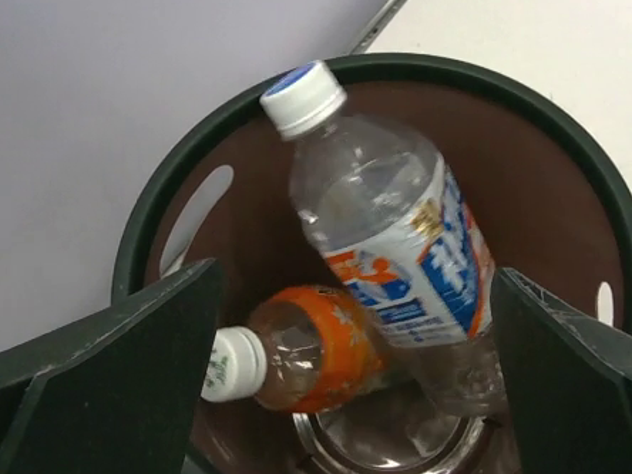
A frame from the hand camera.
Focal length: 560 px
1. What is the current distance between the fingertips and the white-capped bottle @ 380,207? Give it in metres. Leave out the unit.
0.061
